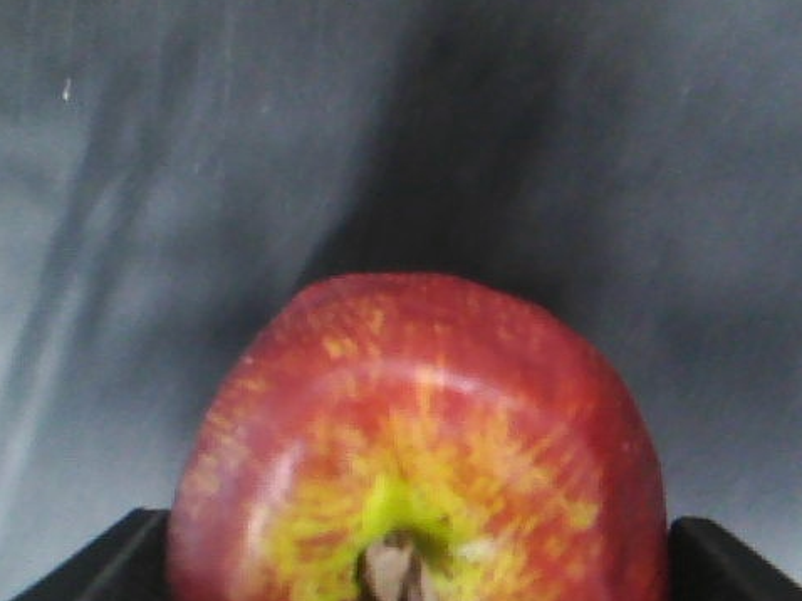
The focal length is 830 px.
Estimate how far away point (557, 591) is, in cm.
9.0
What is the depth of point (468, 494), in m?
0.089
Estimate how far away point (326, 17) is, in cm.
16.1
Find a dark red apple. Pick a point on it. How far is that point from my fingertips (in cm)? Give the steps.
Where the fingertips would meet: pixel (432, 572), depth ≈ 12.0 cm
Dark red apple: pixel (416, 529), depth ≈ 9.1 cm
Ahead = object depth − fingertip depth = 9.1 − 12.0 = -2.9 cm
Right of the fingertips ≈ -0.2 cm
Down from the fingertips ≈ -1.2 cm
Total distance = √(ahead² + right² + down²) = √((-2.9)² + (-0.2)² + (-1.2)²) = 3.1 cm
